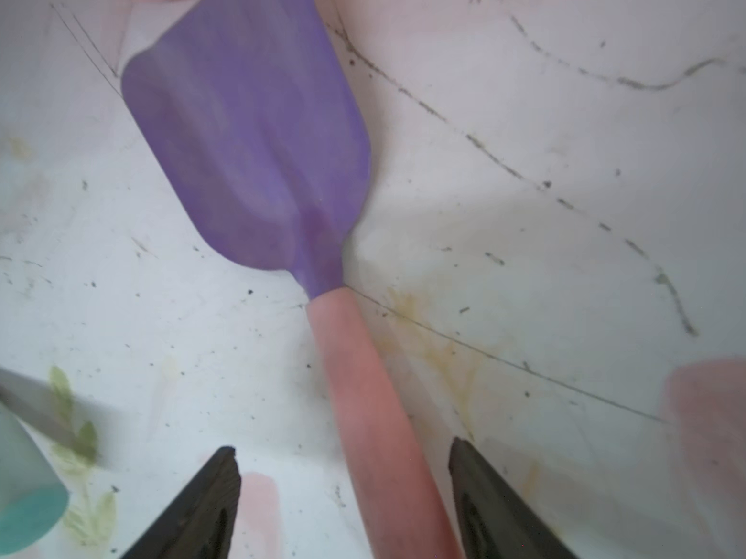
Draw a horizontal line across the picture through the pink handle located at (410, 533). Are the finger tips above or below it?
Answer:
Above
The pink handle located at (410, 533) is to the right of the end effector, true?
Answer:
Yes
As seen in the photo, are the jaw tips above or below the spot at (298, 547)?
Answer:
Above
